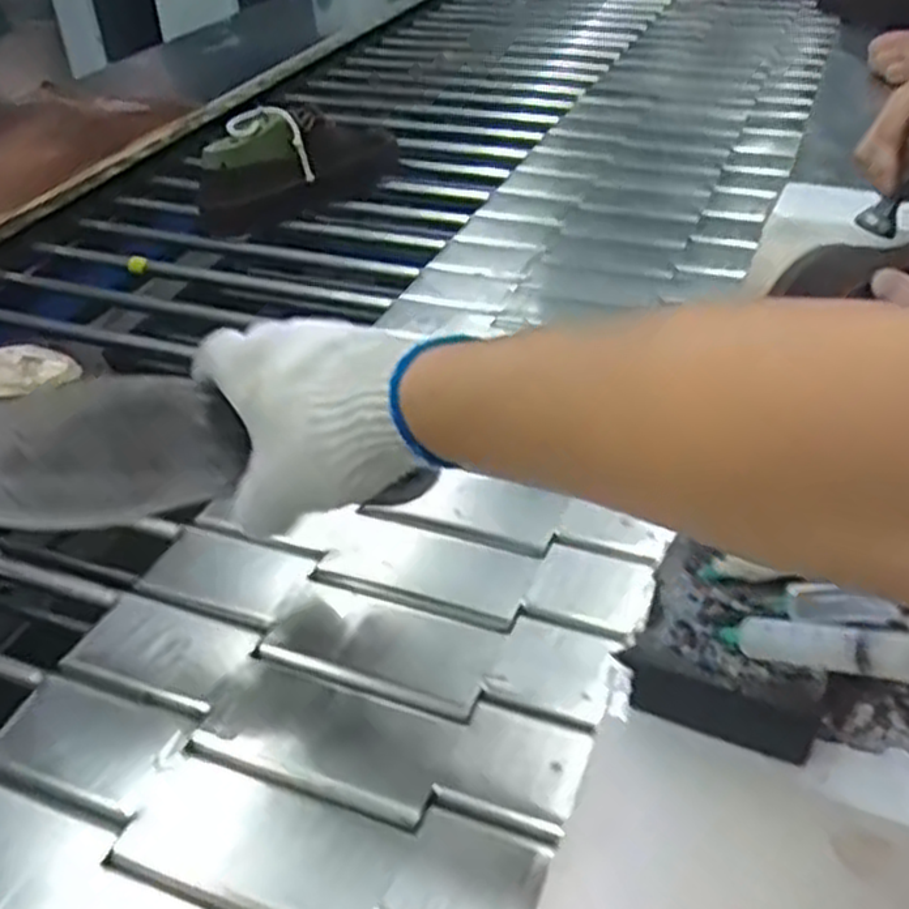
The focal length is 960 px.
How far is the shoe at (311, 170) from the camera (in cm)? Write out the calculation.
Edges: (198, 207), (396, 141)
True span across the line of sight ≈ 22.1 cm
Span in the image = √((396 - 198)² + (207 - 141)²) = 209 px
Distance from the camera = focal length · true span / span in the image = 960 · 22.1 / 209 = 101.5 cm
